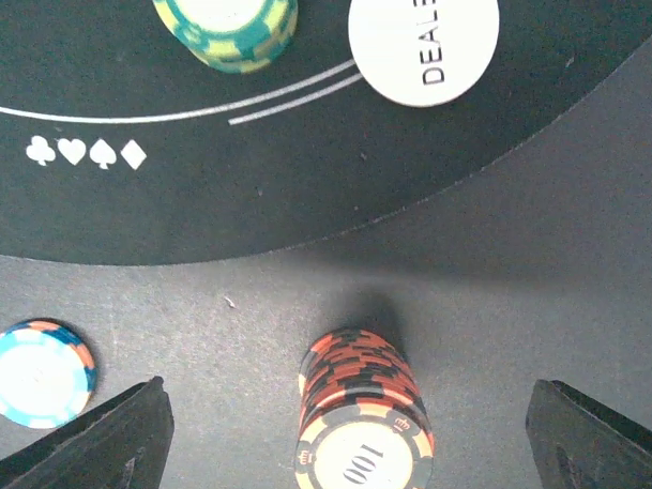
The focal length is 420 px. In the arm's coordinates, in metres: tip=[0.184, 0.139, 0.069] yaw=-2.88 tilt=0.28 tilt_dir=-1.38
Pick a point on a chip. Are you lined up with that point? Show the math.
Chip: at (48, 373)
Spot straight below the gripper: (345, 318)
Error right in the image ≈ -0.111 m
Error up in the image ≈ -0.020 m
Image right, in the arm's axes = (cos(yaw), sin(yaw)) = (cos(-2.88), sin(-2.88)) = (-0.966, -0.259)
Image up, in the arm's axes = (-sin(yaw), cos(yaw)) = (0.259, -0.966)
Move = error right × image right + error up × image up = -0.111 × (-0.966, -0.259) + (-0.020) × (0.259, -0.966) = (0.102, 0.048) m
Target = tip + move = (0.184, 0.139) + (0.102, 0.048) = (0.286, 0.187) m
Length of the move = √(0.102² + 0.048²) = 0.113 m
Lined up (within 0.02 m)? 0.113 ≥ 0.02, so no
